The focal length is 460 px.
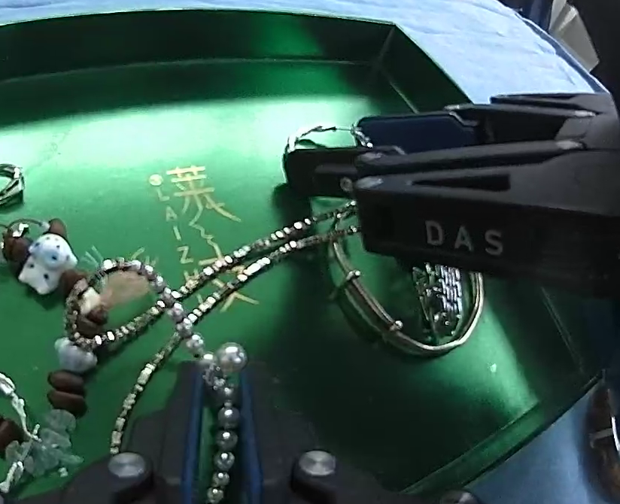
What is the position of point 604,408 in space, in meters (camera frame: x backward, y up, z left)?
(-0.170, -0.068, -0.137)

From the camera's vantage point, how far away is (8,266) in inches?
4.80

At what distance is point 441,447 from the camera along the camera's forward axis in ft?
0.467

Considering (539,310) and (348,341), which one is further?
(539,310)

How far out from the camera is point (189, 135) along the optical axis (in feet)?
0.604

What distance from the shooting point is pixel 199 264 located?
15.0 cm

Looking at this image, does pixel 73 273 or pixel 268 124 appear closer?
pixel 73 273

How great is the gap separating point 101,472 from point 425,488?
0.099m

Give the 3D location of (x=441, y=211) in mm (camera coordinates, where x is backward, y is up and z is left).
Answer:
(-100, 9, -29)

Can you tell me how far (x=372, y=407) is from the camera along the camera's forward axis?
0.143m

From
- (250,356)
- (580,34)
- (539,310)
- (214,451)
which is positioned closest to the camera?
(214,451)

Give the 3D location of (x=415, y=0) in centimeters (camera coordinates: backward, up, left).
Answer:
(-42.2, 25.7, -12.0)

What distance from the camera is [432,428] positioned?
145mm

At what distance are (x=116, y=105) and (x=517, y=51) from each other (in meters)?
0.430

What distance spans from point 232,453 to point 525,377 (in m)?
0.125

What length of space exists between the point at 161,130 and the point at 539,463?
0.204 metres

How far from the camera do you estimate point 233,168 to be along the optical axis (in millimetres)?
181

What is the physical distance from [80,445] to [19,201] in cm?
9.0

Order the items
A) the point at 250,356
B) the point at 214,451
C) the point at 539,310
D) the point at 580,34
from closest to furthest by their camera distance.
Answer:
the point at 214,451 → the point at 250,356 → the point at 539,310 → the point at 580,34

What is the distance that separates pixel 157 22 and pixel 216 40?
0.108 ft

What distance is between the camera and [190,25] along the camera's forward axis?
19.6 centimetres

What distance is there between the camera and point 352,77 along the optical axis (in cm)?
25.3
